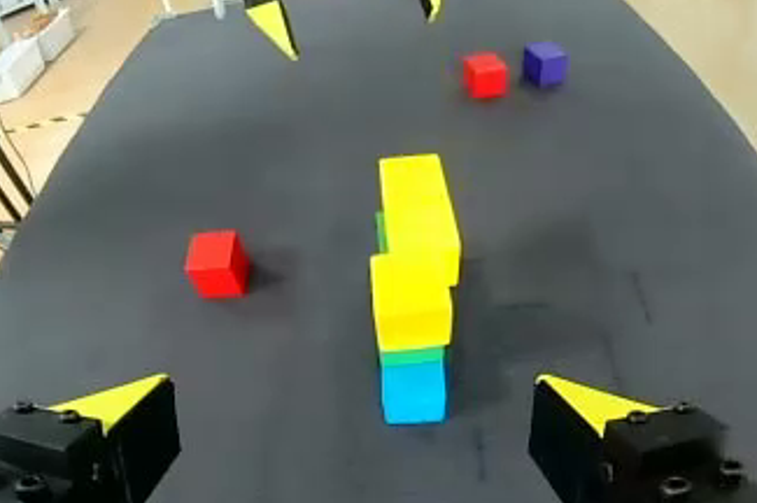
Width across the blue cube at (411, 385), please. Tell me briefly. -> 0.030 metres or so.
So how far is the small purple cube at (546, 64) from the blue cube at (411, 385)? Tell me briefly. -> Roughly 0.325 metres in a straight line.
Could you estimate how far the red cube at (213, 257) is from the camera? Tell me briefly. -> Depth: 0.290 metres.
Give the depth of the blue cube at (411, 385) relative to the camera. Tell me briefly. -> Around 0.221 metres.
